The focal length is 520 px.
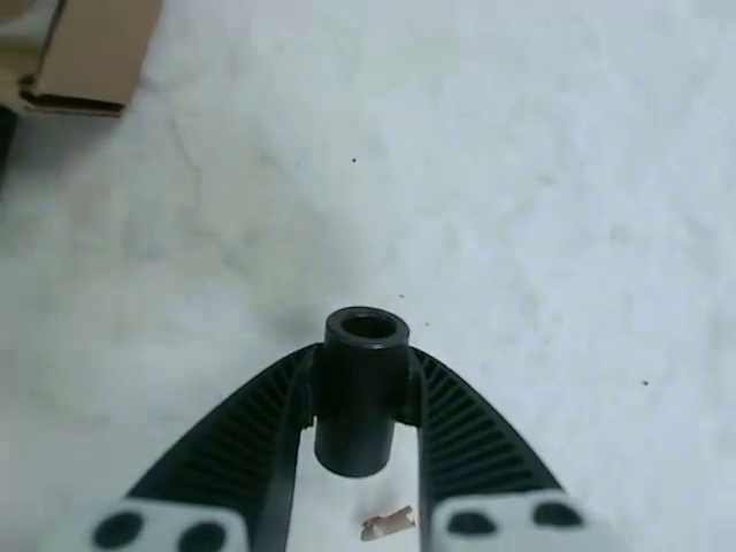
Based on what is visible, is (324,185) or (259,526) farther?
(324,185)

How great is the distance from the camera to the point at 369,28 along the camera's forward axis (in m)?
0.12

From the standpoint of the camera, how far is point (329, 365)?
11.3 cm

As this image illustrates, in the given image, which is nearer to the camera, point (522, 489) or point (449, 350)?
point (522, 489)

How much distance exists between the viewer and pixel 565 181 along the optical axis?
12.9 cm

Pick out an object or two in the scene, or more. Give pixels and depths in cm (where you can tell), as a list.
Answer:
- upright black sleeve [362, 386]: 11.2 cm
- small copper scrap [384, 526]: 16.0 cm
- cardboard box [81, 52]

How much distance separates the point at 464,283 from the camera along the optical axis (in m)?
0.14

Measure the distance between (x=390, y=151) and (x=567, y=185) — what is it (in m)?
0.04

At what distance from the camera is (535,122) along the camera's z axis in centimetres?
12.5

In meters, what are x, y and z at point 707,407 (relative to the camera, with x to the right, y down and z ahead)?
(0.092, 0.037, 0.146)

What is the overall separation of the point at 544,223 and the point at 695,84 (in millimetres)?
46

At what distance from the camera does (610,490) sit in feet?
0.51

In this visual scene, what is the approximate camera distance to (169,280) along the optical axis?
14.0 cm

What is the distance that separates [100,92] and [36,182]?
0.141ft

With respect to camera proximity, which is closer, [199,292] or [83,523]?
[83,523]

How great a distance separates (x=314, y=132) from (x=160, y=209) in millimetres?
45

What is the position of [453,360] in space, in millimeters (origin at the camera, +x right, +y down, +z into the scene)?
(21, 23, 144)

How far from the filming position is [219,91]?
0.412ft
